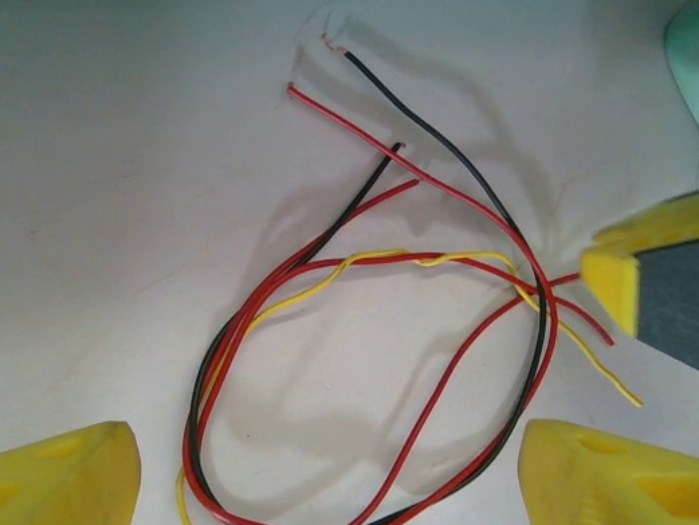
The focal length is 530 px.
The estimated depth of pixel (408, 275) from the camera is 256 millimetres.
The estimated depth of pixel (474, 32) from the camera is 294 millimetres.
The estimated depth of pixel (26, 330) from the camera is 190 millimetres.
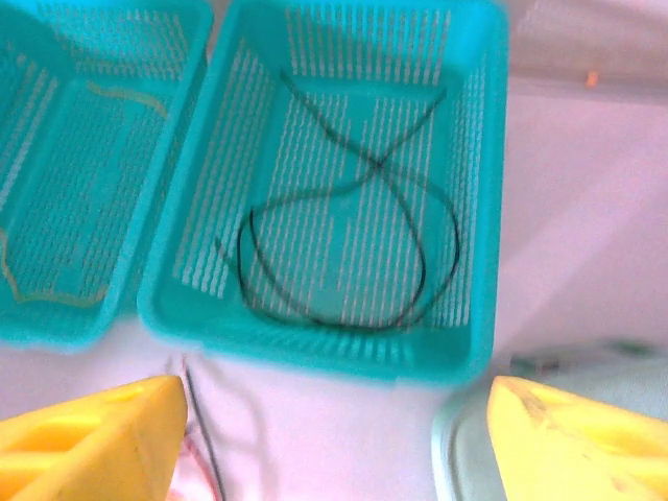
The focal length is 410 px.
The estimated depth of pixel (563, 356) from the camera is 309 millimetres.
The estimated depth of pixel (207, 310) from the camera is 371 millimetres.
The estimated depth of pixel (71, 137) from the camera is 488 millimetres.
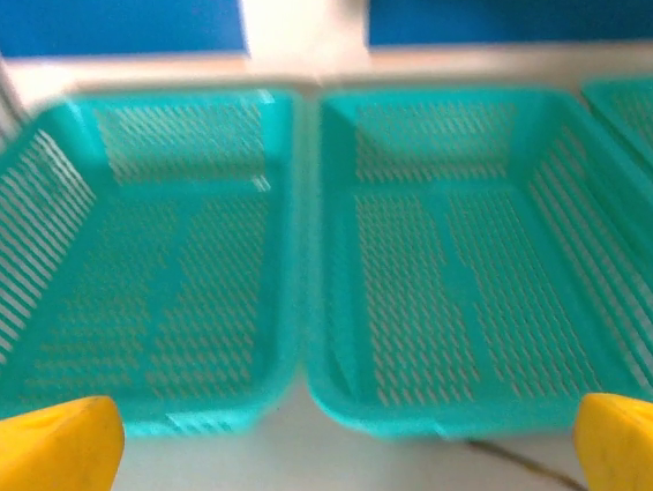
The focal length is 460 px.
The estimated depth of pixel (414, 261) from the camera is 421 millimetres.
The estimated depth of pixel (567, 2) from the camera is 448 millimetres.
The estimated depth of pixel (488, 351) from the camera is 349 millimetres.
